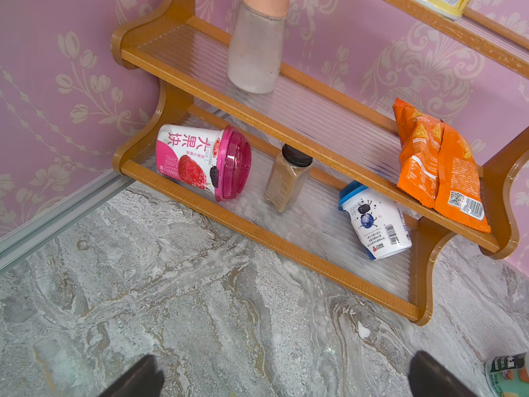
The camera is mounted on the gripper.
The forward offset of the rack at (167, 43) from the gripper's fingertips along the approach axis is 31.9 cm.
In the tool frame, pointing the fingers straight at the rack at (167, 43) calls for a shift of 14.8 cm to the left and 12.6 cm up.
